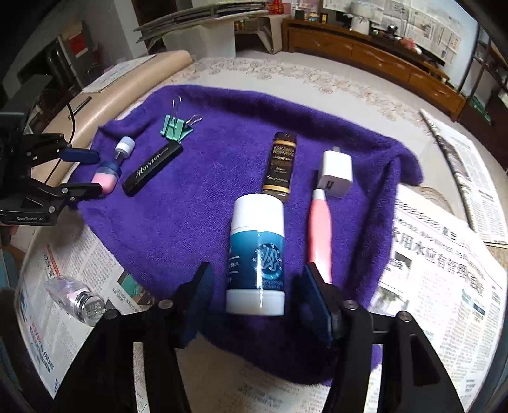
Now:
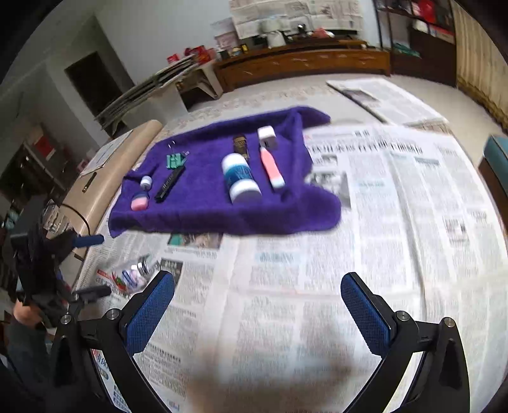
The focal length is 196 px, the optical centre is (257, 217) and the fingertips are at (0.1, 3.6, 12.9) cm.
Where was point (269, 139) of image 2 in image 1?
[338, 181]
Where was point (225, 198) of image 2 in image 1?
[219, 260]
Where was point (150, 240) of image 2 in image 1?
[101, 253]
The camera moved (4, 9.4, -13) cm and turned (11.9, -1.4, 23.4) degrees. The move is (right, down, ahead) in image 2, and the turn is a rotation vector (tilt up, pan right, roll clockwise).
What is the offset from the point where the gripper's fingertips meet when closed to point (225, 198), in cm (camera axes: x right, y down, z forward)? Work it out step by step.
In image 1: (219, 260)
Lens distortion: small
With the camera's turn undone = (219, 260) rotated by (-11.9, 1.4, -23.4) degrees = (251, 316)
Parallax in y = 316 - 198 = 118 px
Pixels from centre = 316 - 217 = 99 px
Depth = (focal length * move down - pixels from centre * move ahead) / parallax = (196 * 9.4 - 99 * (-13)) / 118 = (1842.4 - (-1287)) / 118 = 3129.4 / 118 = 26.5 cm
Right of the camera = (x - centre x) * depth / focal length = (225 - 257) * 26.5 / 196 = -4.3 cm
Down from the camera = (y - centre y) * depth / focal length = (198 - 217) * 26.5 / 196 = -2.6 cm
Offset = (right, down, depth) - fingertips = (-4.3, -2.6, 26.5) - (0.1, 3.6, 12.9) = (-4.4, -6.2, 13.6) cm
Between the fingers? no
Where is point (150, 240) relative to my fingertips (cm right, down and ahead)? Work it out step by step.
In image 1: (101, 253)
Lens distortion: too large to triangulate
Depth: about 27.0 cm
Right of the camera: about -16.8 cm
Down from the camera: about 3.5 cm
Offset = (right, down, depth) - fingertips = (-16.8, 3.5, 27.0) - (0.1, 3.6, 12.9) = (-16.9, -0.1, 14.1) cm
Between the fingers? no
